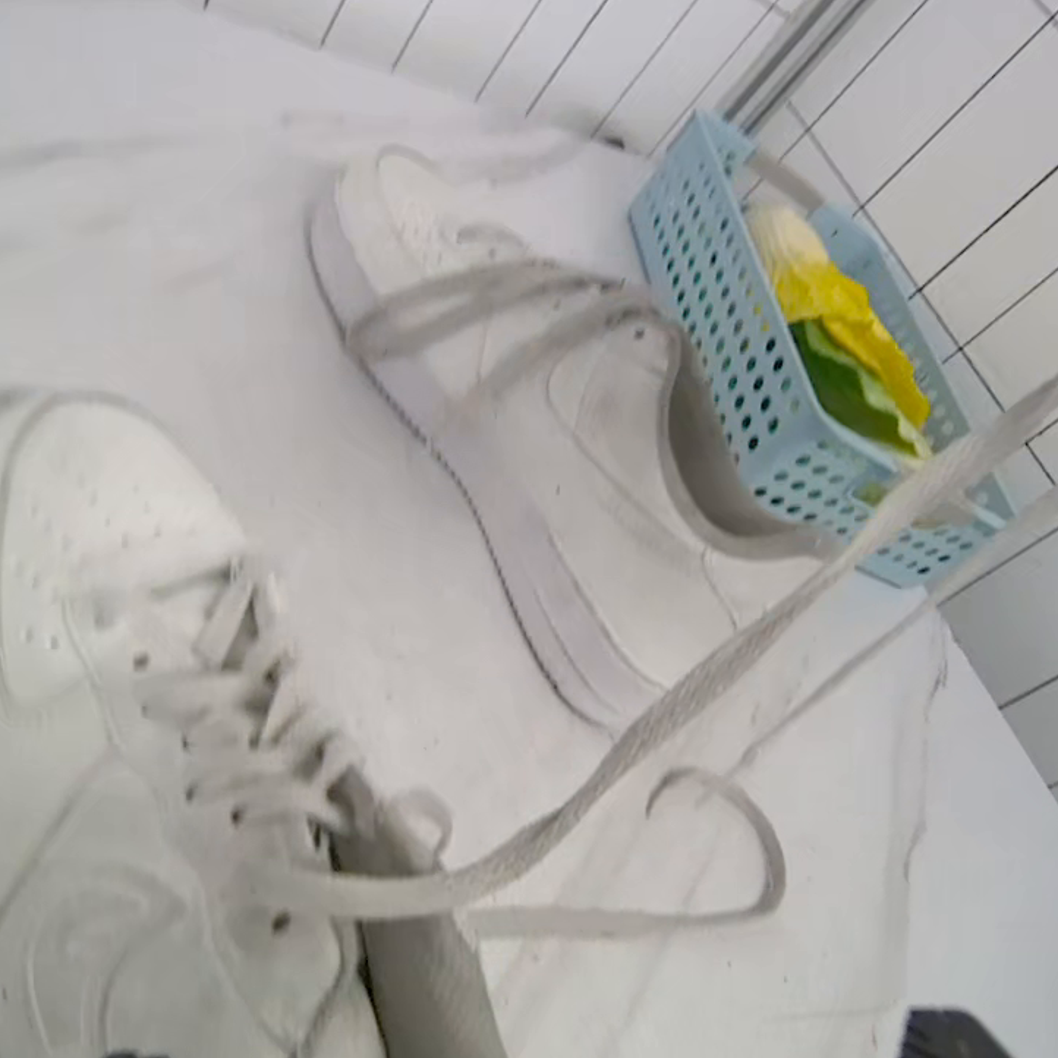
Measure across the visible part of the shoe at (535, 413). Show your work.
Actual size: about 10.6 cm
Edges: (450, 470), (671, 323)
Apparent size = sqrt((671 - 450)^2 + (470 - 323)^2) = 265 px
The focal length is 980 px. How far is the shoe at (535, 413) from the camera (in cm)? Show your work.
Distance = focal length * actual size / apparent size = 980 * 10.6 / 265 = 39.2 cm
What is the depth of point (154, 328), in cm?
37.3
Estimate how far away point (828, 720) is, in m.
0.530
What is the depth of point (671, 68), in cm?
73.9
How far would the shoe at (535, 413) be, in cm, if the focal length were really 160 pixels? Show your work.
Distance = focal length * actual size / apparent size = 160 * 10.6 / 265 = 6.4 cm
